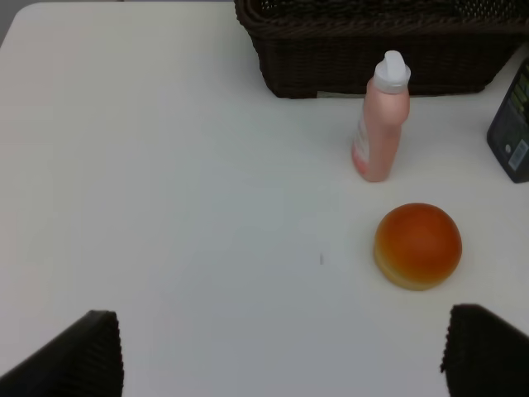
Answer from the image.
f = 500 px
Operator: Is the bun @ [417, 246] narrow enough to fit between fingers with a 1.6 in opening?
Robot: no
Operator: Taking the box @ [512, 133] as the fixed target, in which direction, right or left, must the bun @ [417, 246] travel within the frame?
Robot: right
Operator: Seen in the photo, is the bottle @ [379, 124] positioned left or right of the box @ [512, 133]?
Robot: left
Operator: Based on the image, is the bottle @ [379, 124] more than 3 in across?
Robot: no
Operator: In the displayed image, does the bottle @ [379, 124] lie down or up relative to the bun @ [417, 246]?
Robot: up
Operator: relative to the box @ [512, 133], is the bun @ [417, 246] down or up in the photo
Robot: down
